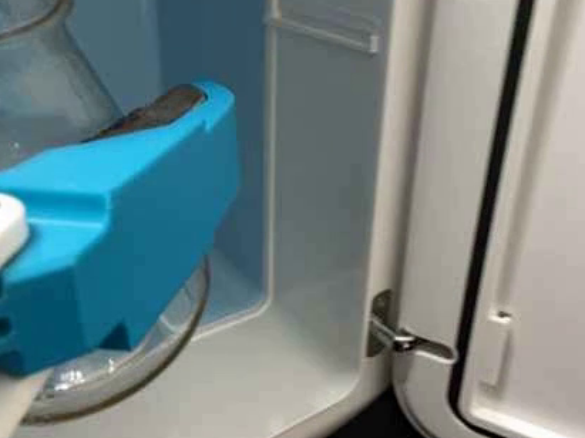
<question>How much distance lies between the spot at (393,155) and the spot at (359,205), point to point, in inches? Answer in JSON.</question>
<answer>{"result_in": 1.2}</answer>
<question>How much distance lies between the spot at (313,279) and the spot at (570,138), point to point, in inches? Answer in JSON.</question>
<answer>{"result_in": 5.5}</answer>
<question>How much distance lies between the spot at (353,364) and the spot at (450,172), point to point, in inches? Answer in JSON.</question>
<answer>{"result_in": 4.3}</answer>
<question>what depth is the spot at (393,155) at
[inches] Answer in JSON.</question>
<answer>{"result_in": 9.7}</answer>
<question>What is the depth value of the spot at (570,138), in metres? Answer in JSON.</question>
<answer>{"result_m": 0.215}</answer>
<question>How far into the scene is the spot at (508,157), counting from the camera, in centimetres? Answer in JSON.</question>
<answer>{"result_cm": 22.5}</answer>
